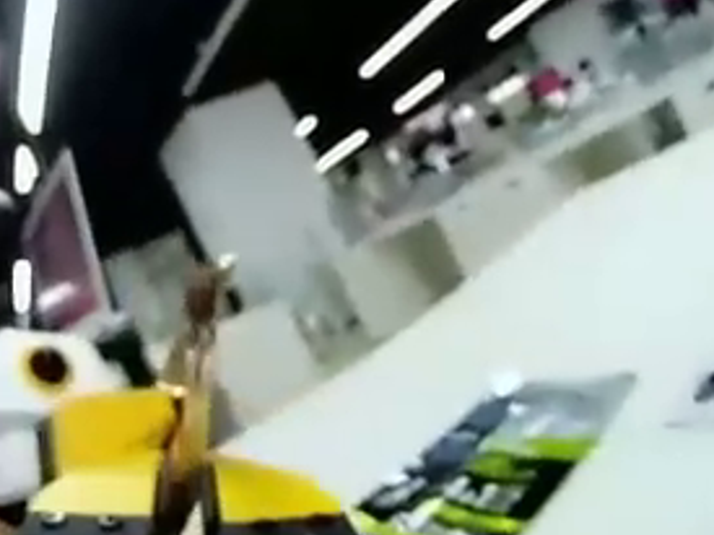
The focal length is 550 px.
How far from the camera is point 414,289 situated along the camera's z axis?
364.9cm

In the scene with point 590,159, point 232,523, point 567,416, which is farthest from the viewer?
point 590,159

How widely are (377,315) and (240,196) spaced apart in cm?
166.8

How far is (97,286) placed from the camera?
2.144 ft

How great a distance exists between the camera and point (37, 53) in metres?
2.453

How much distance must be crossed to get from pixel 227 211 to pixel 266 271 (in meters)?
0.615

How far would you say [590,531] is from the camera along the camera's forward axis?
0.671 ft

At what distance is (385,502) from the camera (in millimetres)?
317

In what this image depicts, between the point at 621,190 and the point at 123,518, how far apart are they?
89.3 centimetres

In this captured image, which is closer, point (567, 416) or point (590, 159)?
point (567, 416)

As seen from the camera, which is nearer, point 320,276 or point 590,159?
point 590,159

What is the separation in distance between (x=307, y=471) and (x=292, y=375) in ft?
5.588

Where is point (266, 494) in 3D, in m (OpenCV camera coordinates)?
(-0.014, 0.041, 0.092)

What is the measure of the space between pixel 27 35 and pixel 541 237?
8.731 feet

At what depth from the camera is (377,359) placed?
676mm

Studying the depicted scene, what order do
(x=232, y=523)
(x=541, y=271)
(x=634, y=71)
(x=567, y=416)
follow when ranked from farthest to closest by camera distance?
(x=634, y=71) → (x=541, y=271) → (x=567, y=416) → (x=232, y=523)

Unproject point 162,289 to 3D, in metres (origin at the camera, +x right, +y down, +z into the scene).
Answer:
(-1.776, 0.217, 4.847)

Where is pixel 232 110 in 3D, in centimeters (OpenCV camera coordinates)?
(-106.8, -138.8, 463.7)

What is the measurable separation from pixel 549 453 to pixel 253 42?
4.586 metres

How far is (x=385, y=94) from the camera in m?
5.068

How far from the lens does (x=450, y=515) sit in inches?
10.67

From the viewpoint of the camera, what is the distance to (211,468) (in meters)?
0.101

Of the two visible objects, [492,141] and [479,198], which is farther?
[492,141]
